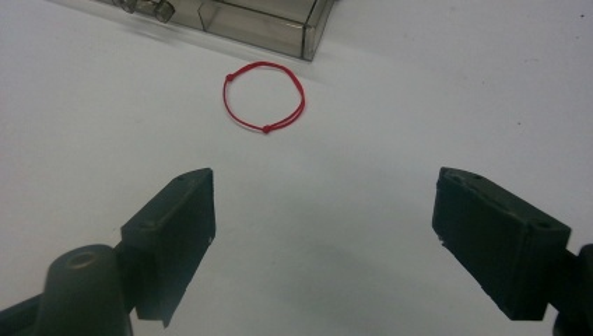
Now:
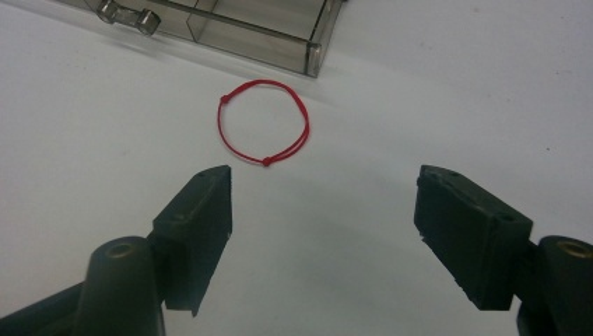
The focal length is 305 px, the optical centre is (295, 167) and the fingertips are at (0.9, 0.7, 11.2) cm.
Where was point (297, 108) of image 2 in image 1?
[295, 86]
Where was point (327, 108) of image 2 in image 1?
[323, 87]
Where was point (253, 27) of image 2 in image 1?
[256, 13]
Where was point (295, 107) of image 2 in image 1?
[293, 85]
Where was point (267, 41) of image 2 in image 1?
[268, 30]
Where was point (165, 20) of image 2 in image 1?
[179, 11]
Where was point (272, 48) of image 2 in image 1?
[272, 36]
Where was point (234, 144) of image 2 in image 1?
[237, 114]
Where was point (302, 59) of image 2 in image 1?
[299, 45]
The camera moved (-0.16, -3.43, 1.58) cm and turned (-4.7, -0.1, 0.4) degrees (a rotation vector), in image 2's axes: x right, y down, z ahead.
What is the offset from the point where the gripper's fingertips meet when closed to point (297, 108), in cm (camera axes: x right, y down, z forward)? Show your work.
In image 1: (295, 86)
Lens distortion: small
Without the rotation = (295, 86) rotated by (4.7, 0.1, -0.4) degrees = (295, 59)
Parallax in y = 59 - 108 = -49 px
Pixels from centre = 59 - 167 = -108 px
Depth = (focal length * move down - pixels from centre * move ahead) / parallax = (305 * (-3.43) - (-108) * 1.58) / (-49) = (-1046.15 - (-170.64)) / (-49) = -875.51 / (-49) = 17.9 cm
Right of the camera = (x - centre x) * depth / focal length = (297 - 295) * 17.9 / 305 = 0.1 cm
Down from the camera = (y - centre y) * depth / focal length = (108 - 167) * 17.9 / 305 = -3.5 cm
Offset = (right, down, depth) - fingertips = (0.1, -3.5, 17.9) - (0.9, 0.7, 11.2) = (-0.8, -4.2, 6.7) cm
Between the fingers? no
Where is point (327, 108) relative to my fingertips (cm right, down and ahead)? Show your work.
In image 1: (323, 87)
Lens distortion: small
Without the rotation = (323, 87) rotated by (4.7, 0.1, -0.4) degrees = (324, 59)
Parallax in y = 59 - 108 = -49 px
Pixels from centre = 59 - 167 = -108 px
Depth = (focal length * move down - pixels from centre * move ahead) / parallax = (305 * (-3.43) - (-108) * 1.58) / (-49) = (-1046.15 - (-170.64)) / (-49) = -875.51 / (-49) = 17.9 cm
Right of the camera = (x - centre x) * depth / focal length = (327 - 295) * 17.9 / 305 = 1.9 cm
Down from the camera = (y - centre y) * depth / focal length = (108 - 167) * 17.9 / 305 = -3.5 cm
Offset = (right, down, depth) - fingertips = (1.9, -3.5, 17.9) - (0.9, 0.7, 11.2) = (1.0, -4.2, 6.7) cm
Between the fingers? no
